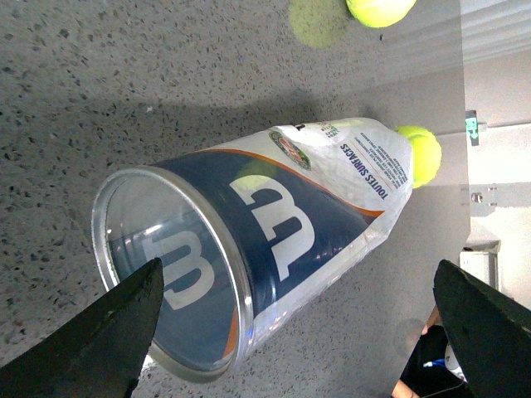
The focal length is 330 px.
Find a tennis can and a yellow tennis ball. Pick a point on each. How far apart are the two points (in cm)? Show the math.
Tennis can: at (255, 220), depth ≈ 10.5 cm
Yellow tennis ball: at (426, 148), depth ≈ 33.3 cm
Gap in the image plane ≈ 17.7 cm
Depth gap = 33.3 - 10.5 = 22.8 cm
Distance = √(gap in the image plane² + depth gap²) = √(17.7² + 22.8²) = 28.9 cm
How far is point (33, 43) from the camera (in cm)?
11.4
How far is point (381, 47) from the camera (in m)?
0.402
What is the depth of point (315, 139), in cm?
17.2
